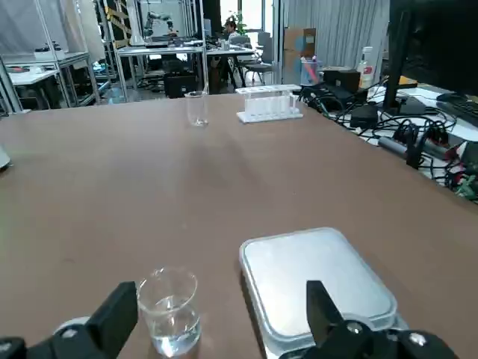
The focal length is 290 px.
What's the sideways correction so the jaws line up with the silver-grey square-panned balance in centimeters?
right by 5.6
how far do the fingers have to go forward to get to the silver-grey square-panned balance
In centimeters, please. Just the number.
18.8
